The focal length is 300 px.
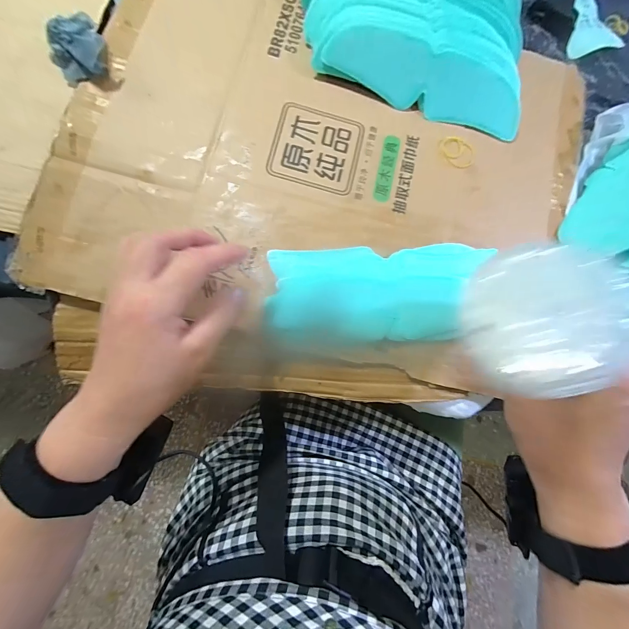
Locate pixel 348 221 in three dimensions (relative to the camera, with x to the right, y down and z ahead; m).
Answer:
(0.036, -0.095, 0.313)

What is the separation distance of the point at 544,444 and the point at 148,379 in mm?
256

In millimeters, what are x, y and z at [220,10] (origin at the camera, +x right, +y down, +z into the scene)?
(-99, -321, 328)

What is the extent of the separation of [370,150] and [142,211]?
237 millimetres

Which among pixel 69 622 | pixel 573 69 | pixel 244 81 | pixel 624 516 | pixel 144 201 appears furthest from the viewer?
pixel 69 622

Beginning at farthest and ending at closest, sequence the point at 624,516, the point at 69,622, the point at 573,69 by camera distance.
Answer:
1. the point at 69,622
2. the point at 573,69
3. the point at 624,516

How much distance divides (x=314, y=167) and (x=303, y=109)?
68mm

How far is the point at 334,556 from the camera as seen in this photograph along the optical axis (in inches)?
10.64

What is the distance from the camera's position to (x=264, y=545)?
0.943 feet

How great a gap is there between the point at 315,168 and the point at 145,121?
0.170 meters

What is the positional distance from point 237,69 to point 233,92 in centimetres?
2.7

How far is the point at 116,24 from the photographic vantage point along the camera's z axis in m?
0.323

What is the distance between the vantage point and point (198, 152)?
30.6cm

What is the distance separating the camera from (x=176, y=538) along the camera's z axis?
36.2 cm

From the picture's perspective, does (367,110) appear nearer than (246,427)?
Yes

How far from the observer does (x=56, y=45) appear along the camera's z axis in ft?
0.947

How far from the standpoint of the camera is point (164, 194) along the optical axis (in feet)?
0.975

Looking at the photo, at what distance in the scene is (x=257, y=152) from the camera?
0.312m

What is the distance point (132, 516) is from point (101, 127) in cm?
105.1

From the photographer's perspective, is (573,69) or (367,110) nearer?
(367,110)

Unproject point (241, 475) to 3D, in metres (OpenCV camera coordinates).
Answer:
(-0.089, 0.198, 0.370)

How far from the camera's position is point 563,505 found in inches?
7.16

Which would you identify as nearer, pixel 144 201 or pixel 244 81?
pixel 144 201
